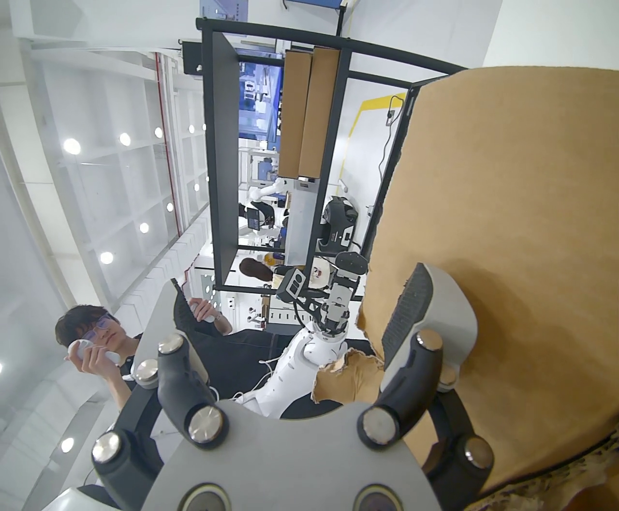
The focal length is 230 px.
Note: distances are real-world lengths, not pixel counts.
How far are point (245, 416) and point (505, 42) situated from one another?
46.4 centimetres

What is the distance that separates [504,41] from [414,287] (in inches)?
15.69

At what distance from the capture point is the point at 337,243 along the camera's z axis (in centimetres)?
217.5

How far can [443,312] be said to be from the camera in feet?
0.244

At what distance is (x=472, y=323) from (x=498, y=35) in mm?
424

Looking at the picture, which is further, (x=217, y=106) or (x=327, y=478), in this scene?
(x=217, y=106)

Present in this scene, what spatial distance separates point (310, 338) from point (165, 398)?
0.477 m

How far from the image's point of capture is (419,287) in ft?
0.288

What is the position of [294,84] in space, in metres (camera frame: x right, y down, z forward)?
(-0.021, -0.447, 0.595)

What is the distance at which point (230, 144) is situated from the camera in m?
0.754

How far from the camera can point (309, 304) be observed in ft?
1.527

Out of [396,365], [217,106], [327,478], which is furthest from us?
[217,106]

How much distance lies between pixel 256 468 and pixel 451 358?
6.5cm

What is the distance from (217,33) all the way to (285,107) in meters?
0.233

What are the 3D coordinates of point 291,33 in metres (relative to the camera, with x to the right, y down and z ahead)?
(-0.023, -0.483, 0.479)

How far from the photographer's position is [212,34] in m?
0.507

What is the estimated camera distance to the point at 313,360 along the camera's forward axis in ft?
1.715

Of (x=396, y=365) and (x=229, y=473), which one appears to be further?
(x=396, y=365)

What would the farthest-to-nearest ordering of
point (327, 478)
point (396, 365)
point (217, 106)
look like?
1. point (217, 106)
2. point (396, 365)
3. point (327, 478)

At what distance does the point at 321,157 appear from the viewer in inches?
25.94

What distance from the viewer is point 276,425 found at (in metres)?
0.061

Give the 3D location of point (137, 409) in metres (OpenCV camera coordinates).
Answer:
(-0.050, 0.047, 0.070)

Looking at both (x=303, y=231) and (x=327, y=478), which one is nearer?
(x=327, y=478)
